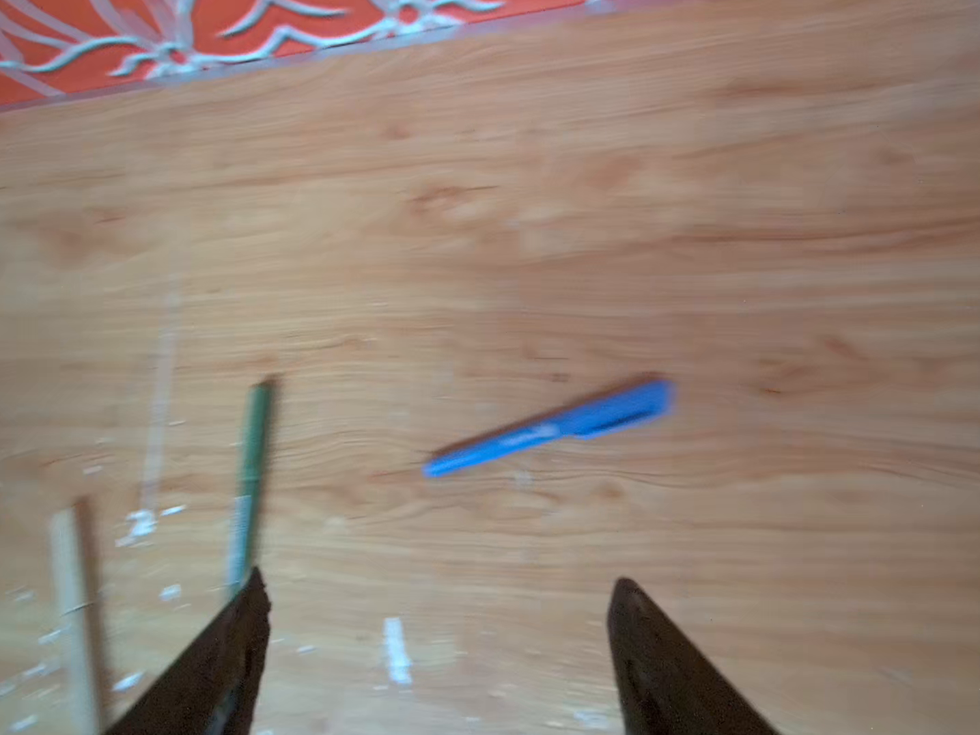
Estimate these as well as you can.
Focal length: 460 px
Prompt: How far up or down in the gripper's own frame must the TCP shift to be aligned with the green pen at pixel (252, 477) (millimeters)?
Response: The TCP, moving up or down in gripper coordinates to center on the green pen at pixel (252, 477), needs to go 101 millimeters down.

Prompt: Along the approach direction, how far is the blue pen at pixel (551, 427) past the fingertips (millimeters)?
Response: Approximately 139 millimeters.

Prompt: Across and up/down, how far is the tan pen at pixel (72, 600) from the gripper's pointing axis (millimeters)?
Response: The sideways and vertical offset from the gripper's axis to the tan pen at pixel (72, 600) is 217 millimeters to the left and 166 millimeters down.

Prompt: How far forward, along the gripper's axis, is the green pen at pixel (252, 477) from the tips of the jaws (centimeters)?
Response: The green pen at pixel (252, 477): 14.7 centimeters.

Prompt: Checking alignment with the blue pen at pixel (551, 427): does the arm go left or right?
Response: Pretty sure it's right.

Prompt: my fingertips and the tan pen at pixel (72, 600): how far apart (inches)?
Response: That's about 11.8 inches.

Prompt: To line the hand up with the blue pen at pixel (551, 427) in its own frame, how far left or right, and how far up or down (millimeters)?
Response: The in-plane displacement from the gripper axis to the blue pen at pixel (551, 427) amounts to 63 millimeters to the right and 62 millimeters down.

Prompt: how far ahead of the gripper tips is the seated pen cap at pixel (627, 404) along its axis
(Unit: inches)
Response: 5.6 inches ahead.

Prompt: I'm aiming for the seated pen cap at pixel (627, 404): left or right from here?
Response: That's right.

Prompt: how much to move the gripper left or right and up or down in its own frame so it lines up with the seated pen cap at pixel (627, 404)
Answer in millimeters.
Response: Move 103 millimeters to the right and 50 millimeters down.

